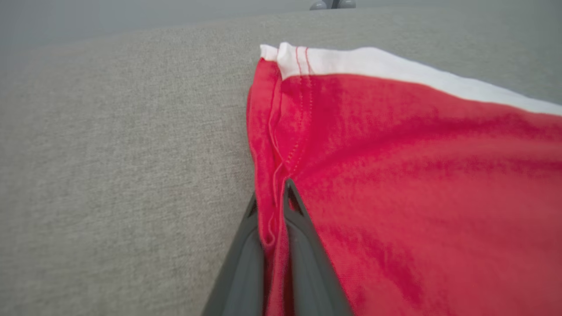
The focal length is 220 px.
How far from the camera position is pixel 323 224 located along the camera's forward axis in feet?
0.296

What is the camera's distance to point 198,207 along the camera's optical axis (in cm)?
9.6

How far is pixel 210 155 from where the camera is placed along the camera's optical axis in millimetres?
108

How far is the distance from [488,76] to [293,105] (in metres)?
0.161

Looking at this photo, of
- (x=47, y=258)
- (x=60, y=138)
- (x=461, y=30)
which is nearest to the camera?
(x=47, y=258)

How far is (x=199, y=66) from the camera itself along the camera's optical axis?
142 millimetres

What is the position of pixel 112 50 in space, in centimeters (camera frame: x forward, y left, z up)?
(15.0, 12.2, 8.5)

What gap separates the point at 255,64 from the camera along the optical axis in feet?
0.476

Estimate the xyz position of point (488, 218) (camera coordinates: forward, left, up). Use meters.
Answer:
(0.093, -0.093, -0.023)

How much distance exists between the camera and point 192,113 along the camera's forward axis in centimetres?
12.1

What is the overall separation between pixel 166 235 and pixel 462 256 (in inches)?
4.85

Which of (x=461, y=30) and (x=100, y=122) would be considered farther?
(x=461, y=30)

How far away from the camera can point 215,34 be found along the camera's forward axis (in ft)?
0.540

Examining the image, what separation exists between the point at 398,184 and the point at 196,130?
0.345 feet

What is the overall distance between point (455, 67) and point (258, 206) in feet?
0.605

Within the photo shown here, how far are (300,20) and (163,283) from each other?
0.209 m

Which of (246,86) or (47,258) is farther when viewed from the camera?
(246,86)

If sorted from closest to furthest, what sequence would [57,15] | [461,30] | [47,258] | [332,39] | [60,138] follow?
[47,258], [60,138], [332,39], [461,30], [57,15]

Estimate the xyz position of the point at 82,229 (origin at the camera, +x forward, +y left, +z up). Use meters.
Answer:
(0.089, 0.085, -0.026)

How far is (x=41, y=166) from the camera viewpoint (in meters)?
0.102

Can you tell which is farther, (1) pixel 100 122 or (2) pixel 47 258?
(1) pixel 100 122

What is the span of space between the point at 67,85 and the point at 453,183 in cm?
22.9

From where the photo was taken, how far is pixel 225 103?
0.412 feet
